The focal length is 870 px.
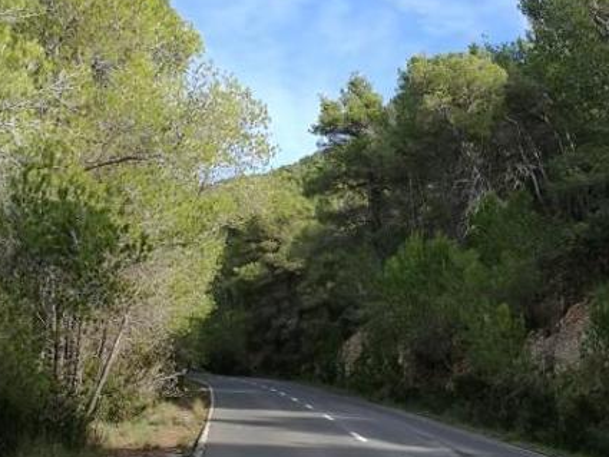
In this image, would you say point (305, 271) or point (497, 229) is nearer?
point (497, 229)

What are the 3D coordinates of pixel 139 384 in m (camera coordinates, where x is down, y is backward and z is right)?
(3.95, -22.23, -4.13)

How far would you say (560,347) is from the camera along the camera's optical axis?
27545mm

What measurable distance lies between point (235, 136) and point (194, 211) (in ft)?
8.40

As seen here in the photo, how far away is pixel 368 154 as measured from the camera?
45475mm

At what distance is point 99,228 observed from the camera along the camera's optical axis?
14.1m

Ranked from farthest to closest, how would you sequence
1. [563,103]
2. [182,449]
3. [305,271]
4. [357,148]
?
[305,271]
[357,148]
[563,103]
[182,449]

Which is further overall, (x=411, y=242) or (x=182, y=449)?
(x=411, y=242)

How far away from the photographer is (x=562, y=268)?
3133 centimetres

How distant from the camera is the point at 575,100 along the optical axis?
86.4 feet

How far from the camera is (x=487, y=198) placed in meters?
37.0

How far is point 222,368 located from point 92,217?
67924 mm

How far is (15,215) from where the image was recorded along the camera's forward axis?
1227 centimetres

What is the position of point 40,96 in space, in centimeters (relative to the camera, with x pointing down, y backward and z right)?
(-162, -1118, -323)

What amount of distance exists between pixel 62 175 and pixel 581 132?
21953 mm

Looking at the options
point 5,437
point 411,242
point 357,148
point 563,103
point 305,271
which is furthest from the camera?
point 305,271

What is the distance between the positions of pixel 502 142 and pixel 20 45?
2803 centimetres

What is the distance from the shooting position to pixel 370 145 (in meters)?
46.0

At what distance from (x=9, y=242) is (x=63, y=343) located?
198 inches

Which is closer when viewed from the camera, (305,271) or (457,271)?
(457,271)

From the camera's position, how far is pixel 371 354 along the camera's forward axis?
1867 inches

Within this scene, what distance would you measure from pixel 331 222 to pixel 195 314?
27.0 m

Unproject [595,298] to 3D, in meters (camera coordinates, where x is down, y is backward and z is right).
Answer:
(1.87, -22.42, 7.76)
